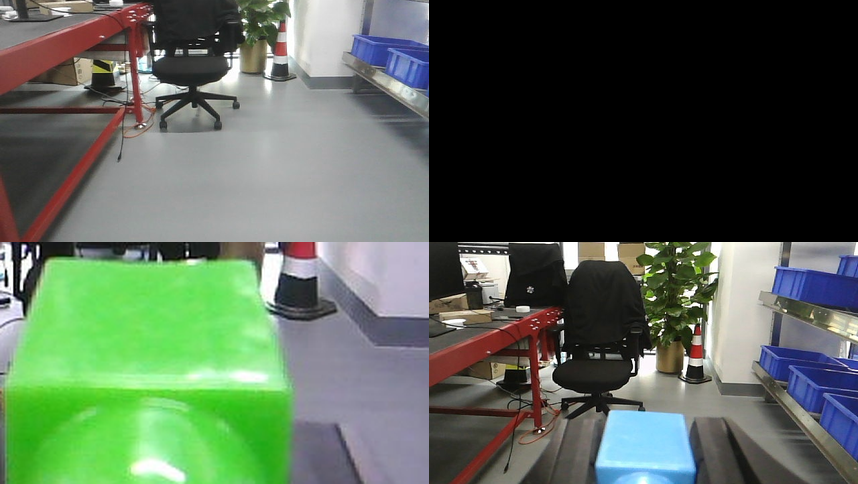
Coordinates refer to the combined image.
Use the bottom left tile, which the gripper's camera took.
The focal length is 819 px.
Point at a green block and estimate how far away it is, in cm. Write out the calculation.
Location: (149, 350)
Opposite edges: (5, 468), (288, 470)
Span in the image = sqrt((288 - 5)**2 + (470 - 468)**2) = 283 px
True span ~ 3.1 cm
Depth = focal length * true span / span in the image = 819 * 3.1 / 283 = 9.0 cm
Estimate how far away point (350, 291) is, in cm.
310.1
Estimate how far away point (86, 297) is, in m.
0.105
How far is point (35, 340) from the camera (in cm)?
9.6
